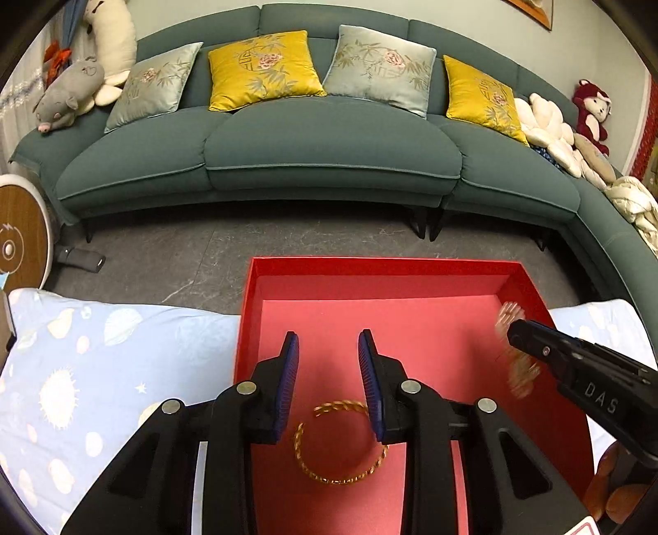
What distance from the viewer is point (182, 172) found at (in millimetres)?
547

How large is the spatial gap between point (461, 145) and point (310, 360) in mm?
763

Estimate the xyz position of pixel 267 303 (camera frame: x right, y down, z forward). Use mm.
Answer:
(-50, 22, 200)

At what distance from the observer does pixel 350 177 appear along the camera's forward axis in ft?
1.98

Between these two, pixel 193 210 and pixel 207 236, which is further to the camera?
pixel 193 210

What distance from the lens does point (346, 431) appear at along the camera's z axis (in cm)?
14.2

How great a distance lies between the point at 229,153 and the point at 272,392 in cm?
62.3

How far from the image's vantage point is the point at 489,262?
189mm

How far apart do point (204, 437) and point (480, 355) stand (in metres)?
0.21

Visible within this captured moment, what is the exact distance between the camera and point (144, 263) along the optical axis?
27.94 inches

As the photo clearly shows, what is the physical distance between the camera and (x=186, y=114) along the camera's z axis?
63.2 cm

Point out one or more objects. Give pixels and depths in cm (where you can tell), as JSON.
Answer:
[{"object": "blurred beads", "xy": [520, 371]}, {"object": "gold twisted bangle", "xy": [341, 443]}, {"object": "light blue patterned cloth", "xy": [82, 350]}, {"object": "dark grey floor", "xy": [206, 251], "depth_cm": 76.6}, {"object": "green sofa", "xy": [321, 140], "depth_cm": 55.6}, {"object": "red box", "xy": [531, 288], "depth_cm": 17.8}]

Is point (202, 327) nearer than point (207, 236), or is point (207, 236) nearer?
point (202, 327)

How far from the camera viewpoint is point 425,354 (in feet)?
0.60

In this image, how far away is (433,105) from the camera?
82.5 centimetres

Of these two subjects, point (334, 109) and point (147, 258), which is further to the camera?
point (147, 258)

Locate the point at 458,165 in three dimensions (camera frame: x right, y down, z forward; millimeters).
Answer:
(359, -312, 601)

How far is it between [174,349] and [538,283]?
1.14 meters
